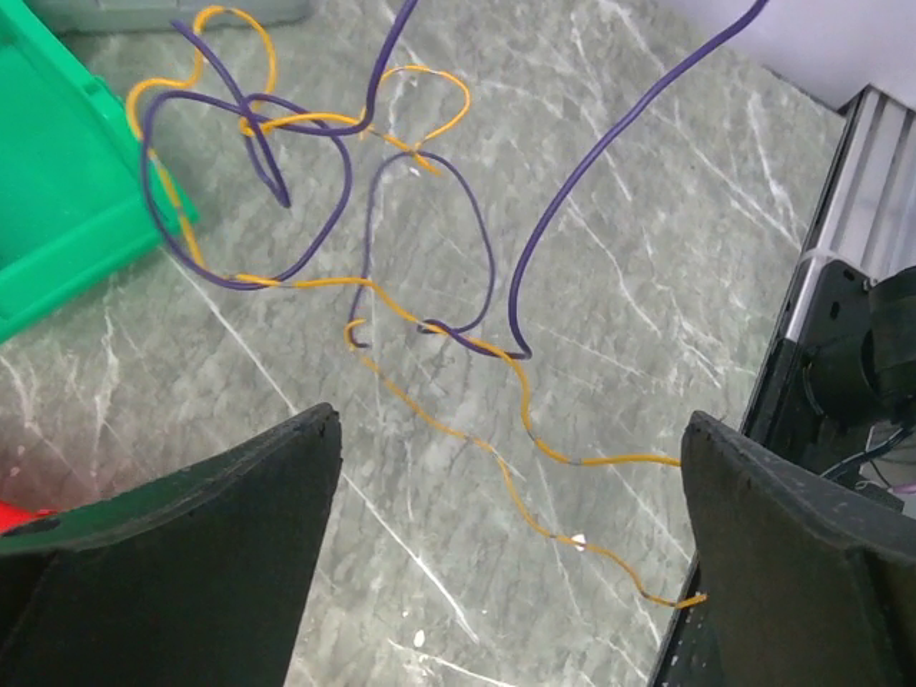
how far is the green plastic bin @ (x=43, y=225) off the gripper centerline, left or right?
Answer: Maybe 27.8cm to the left.
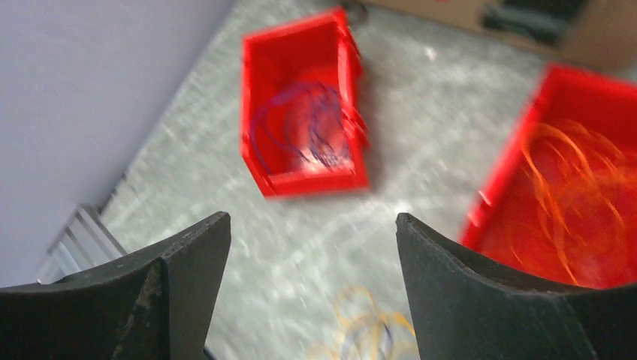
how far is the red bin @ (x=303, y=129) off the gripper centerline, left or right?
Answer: Maybe 2.1cm to the left.
